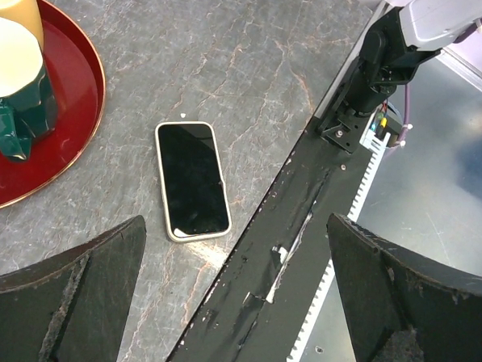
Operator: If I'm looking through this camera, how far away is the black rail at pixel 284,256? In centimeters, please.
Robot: 39.4 cm.
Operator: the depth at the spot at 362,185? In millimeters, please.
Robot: 471 mm.
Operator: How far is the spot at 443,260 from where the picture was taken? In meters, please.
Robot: 0.466 m.
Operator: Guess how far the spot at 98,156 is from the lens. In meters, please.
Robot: 0.370 m.
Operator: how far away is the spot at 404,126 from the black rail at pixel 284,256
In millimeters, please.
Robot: 320 mm.
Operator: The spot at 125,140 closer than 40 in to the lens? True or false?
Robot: True.
